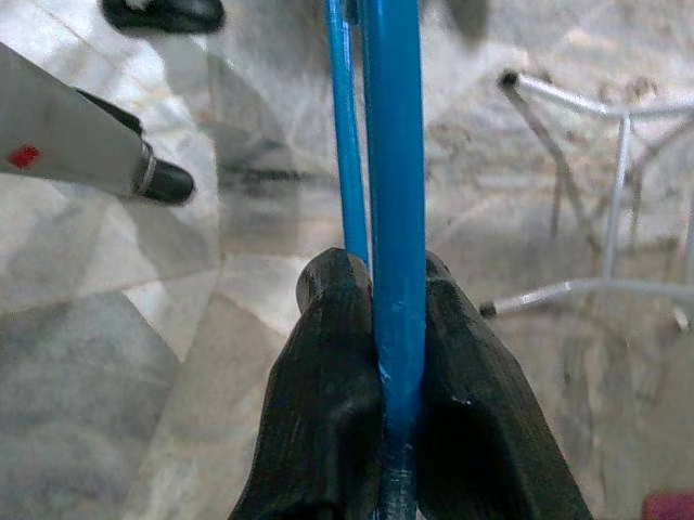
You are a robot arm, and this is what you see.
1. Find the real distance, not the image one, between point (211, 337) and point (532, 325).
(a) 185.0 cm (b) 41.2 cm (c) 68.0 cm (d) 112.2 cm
c
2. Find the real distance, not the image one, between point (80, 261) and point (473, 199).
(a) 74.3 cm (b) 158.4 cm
a
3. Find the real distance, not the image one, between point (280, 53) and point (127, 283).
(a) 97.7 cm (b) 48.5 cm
b
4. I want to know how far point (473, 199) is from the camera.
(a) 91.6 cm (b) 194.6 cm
a
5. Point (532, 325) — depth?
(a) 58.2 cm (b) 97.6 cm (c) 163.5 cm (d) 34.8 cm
b
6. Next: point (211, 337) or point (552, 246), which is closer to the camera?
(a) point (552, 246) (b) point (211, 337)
b
